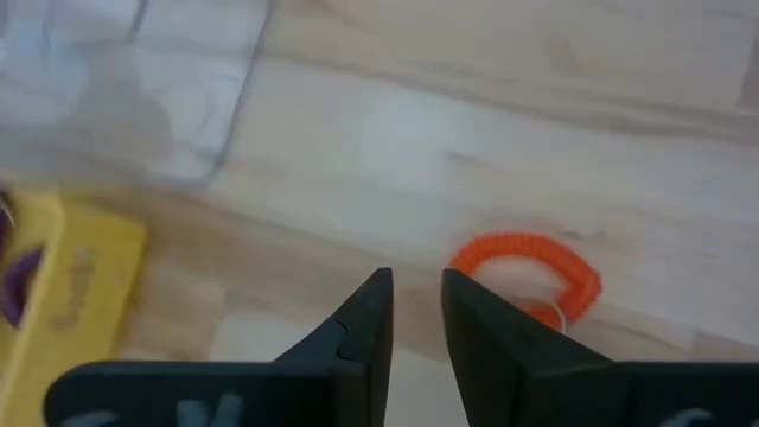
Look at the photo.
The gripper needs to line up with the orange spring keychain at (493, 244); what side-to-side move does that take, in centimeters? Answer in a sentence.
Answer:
Seen from the wrist camera, the orange spring keychain at (493, 244) is offset from the fingertips by 3.6 cm to the right.
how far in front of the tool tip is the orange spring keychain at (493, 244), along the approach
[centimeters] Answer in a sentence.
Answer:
To be level with the orange spring keychain at (493, 244), the gripper must still advance 5.1 cm.
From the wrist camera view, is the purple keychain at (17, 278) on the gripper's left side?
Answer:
yes
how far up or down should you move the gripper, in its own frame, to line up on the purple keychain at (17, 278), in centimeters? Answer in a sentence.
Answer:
The up/down offset of the purple keychain at (17, 278) from the tool axis, in the gripper's frame, is 4.0 cm down.
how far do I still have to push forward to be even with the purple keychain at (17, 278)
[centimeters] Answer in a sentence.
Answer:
Counting only the direction the gripper points, the purple keychain at (17, 278) is ahead of the jaw tips by 7.1 cm.
